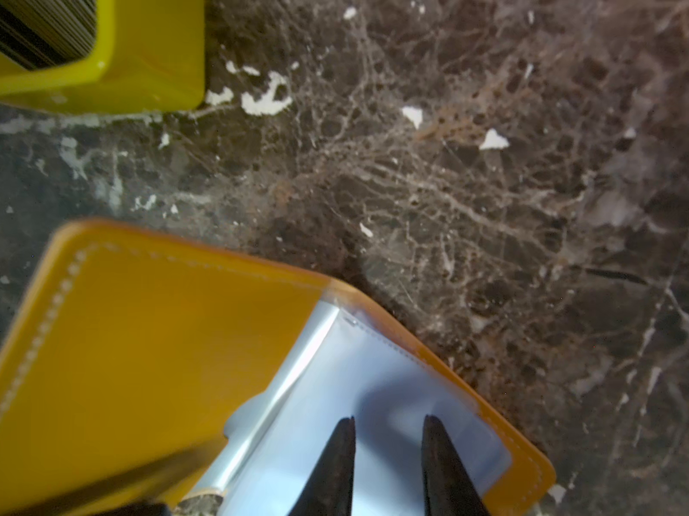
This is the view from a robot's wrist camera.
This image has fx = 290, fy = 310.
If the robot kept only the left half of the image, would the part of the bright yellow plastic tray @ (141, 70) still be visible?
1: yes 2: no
1
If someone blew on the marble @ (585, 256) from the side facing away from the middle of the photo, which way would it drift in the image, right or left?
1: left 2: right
1
